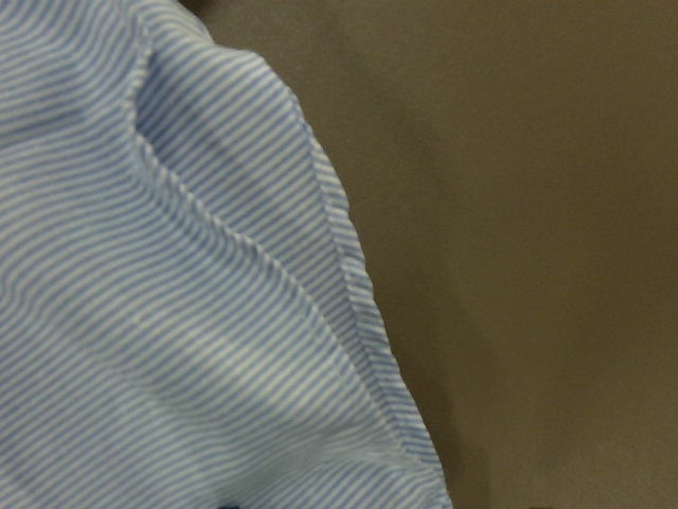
By my estimate, pixel 650,113 is 155mm from the camera.
A string stretched from pixel 543,101 to pixel 650,113 would measure 35mm.
From the viewpoint of this photo, pixel 543,101 is 152mm away.
Seen from the camera, of pixel 77,143 and pixel 604,445 the further one is pixel 604,445.
In camera coordinates, pixel 390,376 has a depth of 138mm.
The camera is separated from pixel 540,133 by 152mm.
From where the picture was taken, pixel 289,474 is about 137mm away.
From pixel 390,376 to pixel 604,445 it is 76mm.
